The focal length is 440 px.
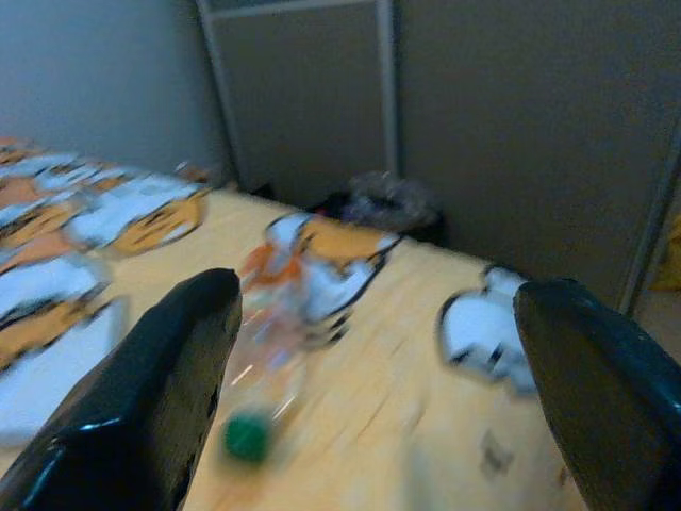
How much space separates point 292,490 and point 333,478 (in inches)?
0.88

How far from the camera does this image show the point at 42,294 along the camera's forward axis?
355 mm

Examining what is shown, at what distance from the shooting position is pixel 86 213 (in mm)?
503

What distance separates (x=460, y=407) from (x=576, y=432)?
20.5 centimetres

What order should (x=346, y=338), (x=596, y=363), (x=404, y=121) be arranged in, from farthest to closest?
(x=404, y=121) > (x=346, y=338) > (x=596, y=363)

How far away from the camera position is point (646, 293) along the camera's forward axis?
100.6 cm

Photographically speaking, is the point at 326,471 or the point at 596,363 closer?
the point at 596,363

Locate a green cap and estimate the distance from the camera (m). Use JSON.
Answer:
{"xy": [248, 437], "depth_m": 0.229}

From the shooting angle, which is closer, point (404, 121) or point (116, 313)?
point (116, 313)

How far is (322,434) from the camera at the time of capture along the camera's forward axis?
0.244 meters

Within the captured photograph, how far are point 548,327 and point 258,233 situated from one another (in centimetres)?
37.0

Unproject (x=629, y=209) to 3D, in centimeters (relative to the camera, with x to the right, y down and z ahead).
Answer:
(61.7, -10.1, 93.1)

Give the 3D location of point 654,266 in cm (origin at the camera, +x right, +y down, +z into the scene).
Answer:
(69.7, 2.4, 96.5)

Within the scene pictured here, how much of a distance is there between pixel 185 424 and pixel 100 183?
61.3 cm

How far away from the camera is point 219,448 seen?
8.89 inches

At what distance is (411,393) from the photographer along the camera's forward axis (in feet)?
0.896

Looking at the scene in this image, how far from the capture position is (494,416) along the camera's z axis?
0.271m

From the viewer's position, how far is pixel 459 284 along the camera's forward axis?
14.24 inches
